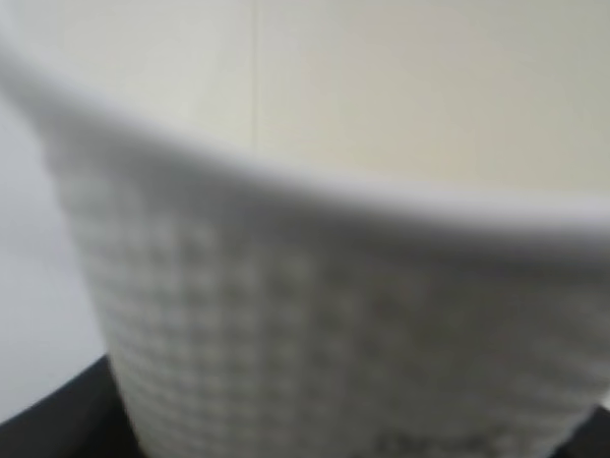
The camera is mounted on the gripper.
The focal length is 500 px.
What's the camera depth reading for the surface at [63, 239]? A rough figure will do. Tell me briefly. -> Estimated at 30 centimetres.
What's the camera depth reading for the surface at [49, 300]? A rough figure will do. Tell me briefly. -> Estimated at 26 centimetres.
What's the camera depth reading for the surface at [4, 278]? A rough figure will do. Tell me briefly. -> Estimated at 26 centimetres.
What's the camera depth reading for the surface at [49, 213]? A rough figure will do. Tell me briefly. -> Estimated at 32 centimetres.
